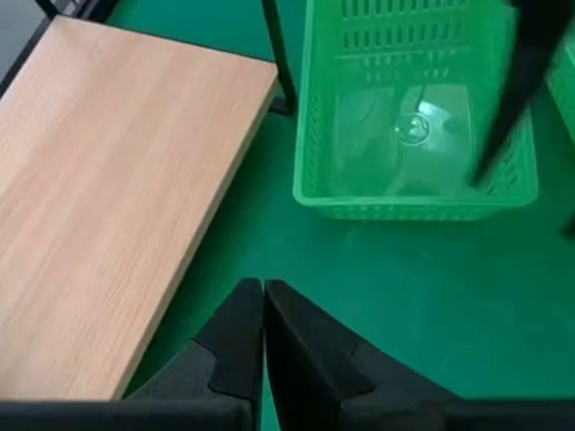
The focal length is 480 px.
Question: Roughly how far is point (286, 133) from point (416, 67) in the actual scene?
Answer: The distance is about 10 cm.

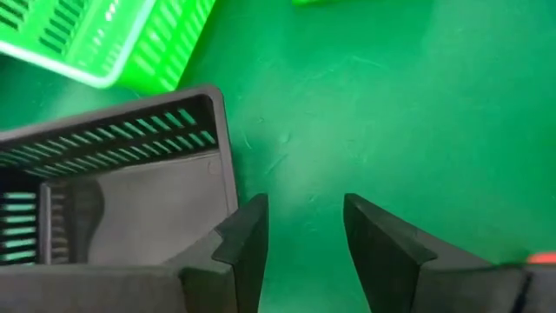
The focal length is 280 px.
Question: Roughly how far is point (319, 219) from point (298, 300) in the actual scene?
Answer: The distance is about 4 cm.

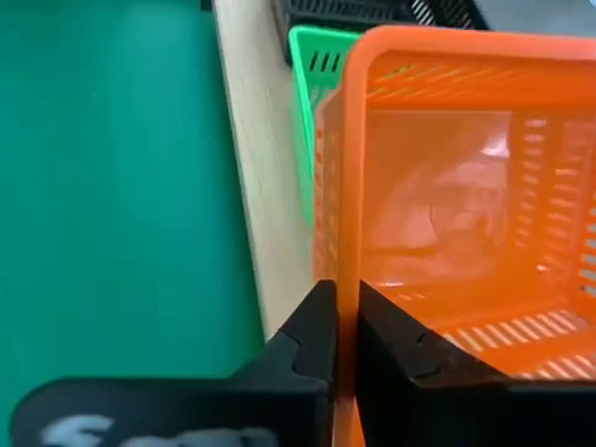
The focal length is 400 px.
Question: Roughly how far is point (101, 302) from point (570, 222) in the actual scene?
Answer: The distance is about 24 cm.

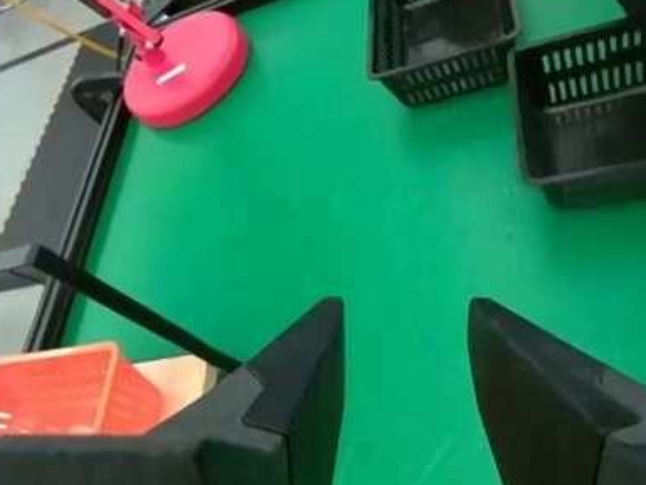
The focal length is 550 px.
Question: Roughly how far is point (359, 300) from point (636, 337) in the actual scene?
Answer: The distance is about 17 cm.

